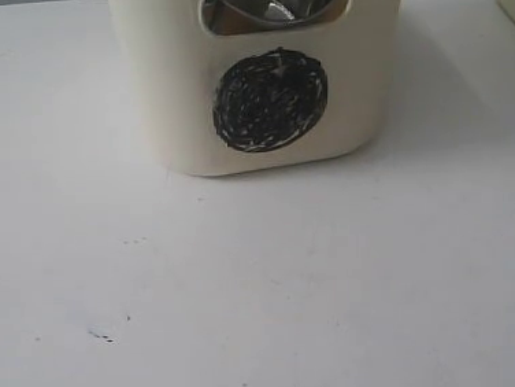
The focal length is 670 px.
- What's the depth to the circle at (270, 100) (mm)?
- 378mm
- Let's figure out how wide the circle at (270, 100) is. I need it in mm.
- 67mm
